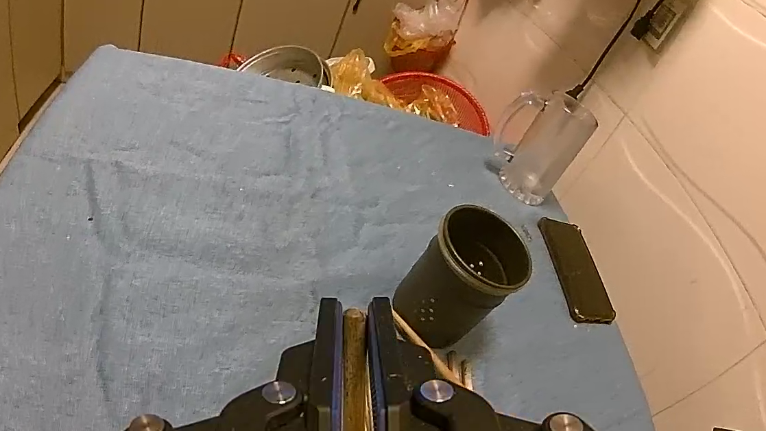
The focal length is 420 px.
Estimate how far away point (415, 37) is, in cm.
123.8
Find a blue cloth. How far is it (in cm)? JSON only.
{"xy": [167, 230], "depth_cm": 33.2}
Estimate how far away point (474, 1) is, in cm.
118.9
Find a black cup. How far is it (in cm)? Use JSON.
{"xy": [457, 259], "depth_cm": 28.7}
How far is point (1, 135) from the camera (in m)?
1.048
